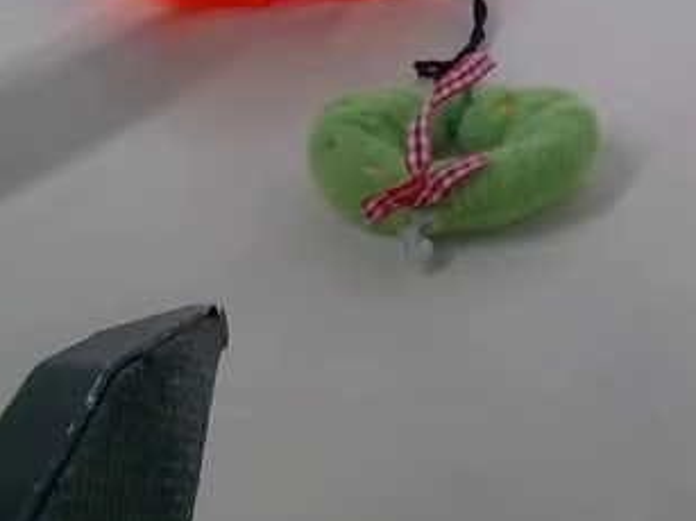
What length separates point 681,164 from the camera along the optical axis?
0.244 meters

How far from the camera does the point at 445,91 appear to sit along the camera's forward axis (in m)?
0.246

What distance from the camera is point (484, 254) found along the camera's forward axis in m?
0.235

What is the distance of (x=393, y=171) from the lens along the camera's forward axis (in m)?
0.238

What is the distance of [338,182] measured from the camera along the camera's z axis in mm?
244

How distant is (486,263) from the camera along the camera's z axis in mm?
231

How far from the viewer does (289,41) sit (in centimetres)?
34.2

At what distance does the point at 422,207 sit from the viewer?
23.5cm

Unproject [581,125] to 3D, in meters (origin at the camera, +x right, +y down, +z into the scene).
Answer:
(0.064, -0.037, 0.240)

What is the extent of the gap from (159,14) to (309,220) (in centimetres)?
15.7

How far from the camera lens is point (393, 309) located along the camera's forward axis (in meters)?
0.227

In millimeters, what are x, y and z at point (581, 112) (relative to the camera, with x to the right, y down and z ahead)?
(65, -41, 243)

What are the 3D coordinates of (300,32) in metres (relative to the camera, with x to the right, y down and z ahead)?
(-0.017, -0.087, 0.345)
